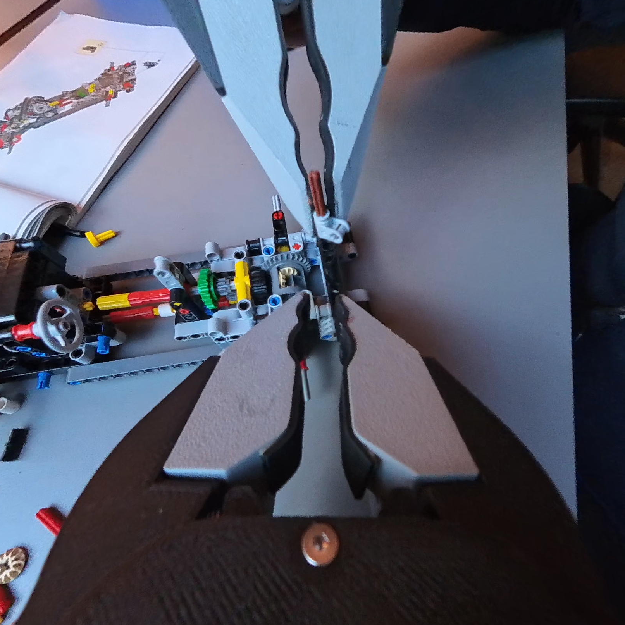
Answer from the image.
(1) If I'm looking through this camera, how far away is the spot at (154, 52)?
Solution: roughly 33.9 centimetres
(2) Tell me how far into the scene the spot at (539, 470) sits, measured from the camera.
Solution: roughly 6.1 centimetres
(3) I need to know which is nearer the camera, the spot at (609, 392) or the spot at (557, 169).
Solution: the spot at (609, 392)
